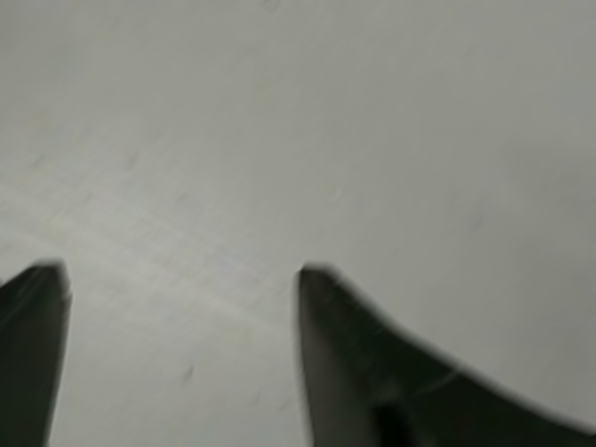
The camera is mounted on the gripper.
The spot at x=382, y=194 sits 348 millimeters from the camera.
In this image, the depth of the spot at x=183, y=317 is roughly 294 millimeters.
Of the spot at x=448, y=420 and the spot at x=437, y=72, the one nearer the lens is the spot at x=448, y=420.
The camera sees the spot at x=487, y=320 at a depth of 377 millimeters.
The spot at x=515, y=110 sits 396 millimeters from the camera.
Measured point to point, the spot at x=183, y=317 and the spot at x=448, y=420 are 221 millimeters apart.
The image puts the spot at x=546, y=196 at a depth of 404 millimeters.
